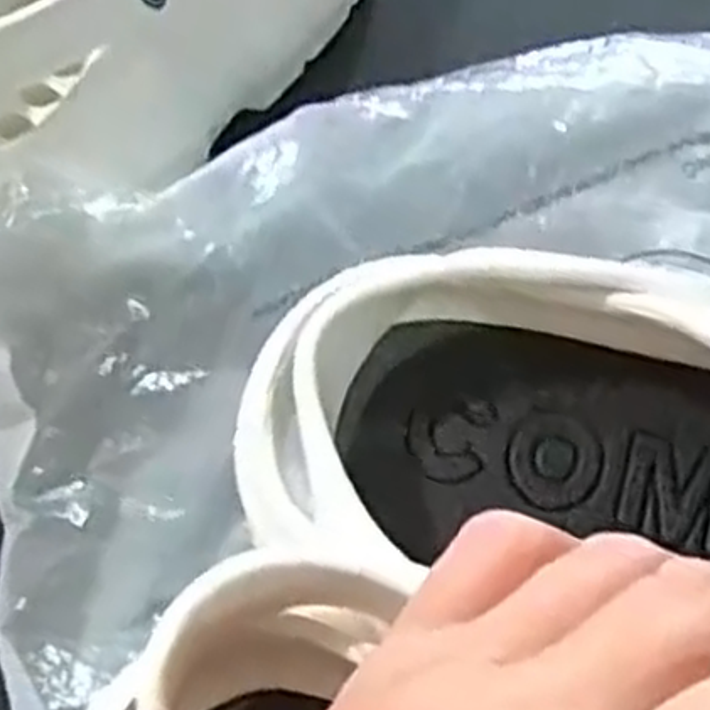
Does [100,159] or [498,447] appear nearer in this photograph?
[498,447]

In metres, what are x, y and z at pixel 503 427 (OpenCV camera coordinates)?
(0.034, 0.016, 0.277)

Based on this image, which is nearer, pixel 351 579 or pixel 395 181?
pixel 351 579

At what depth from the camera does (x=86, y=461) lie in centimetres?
32.3

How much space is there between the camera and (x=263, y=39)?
16.52 inches

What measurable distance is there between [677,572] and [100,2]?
247 millimetres

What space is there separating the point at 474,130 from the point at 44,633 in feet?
0.598

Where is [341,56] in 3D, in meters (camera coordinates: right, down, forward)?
(-0.005, -0.115, 0.459)

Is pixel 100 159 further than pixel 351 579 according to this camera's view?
Yes

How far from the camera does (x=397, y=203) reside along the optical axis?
1.138 ft

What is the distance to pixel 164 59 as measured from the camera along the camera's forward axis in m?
0.378

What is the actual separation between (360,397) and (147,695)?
9.5 centimetres

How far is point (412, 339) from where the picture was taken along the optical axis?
0.294 metres

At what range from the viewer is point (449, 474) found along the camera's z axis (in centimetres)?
27.3

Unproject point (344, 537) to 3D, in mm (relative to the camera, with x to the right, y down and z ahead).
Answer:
(-2, 38, 258)

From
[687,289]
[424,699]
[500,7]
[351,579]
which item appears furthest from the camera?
[500,7]

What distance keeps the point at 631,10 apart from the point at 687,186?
0.151 m

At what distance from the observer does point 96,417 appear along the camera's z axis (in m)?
0.321

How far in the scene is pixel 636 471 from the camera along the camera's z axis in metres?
0.272

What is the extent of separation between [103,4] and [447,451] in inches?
6.92

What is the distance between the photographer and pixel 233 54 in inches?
16.03

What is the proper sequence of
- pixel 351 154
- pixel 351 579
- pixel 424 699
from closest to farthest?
pixel 424 699, pixel 351 579, pixel 351 154
